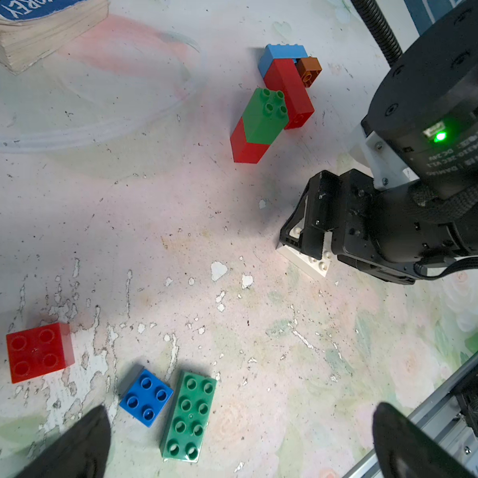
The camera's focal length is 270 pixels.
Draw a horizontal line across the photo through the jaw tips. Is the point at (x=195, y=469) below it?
yes
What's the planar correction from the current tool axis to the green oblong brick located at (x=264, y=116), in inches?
right 0.9, then up 3.3
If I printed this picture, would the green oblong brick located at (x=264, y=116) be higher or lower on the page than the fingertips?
higher
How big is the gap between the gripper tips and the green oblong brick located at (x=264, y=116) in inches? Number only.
9.9
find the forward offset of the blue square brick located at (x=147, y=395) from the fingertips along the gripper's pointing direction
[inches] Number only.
3.5
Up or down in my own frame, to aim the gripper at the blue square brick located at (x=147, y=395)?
down
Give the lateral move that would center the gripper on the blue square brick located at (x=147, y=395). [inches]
left 3.1
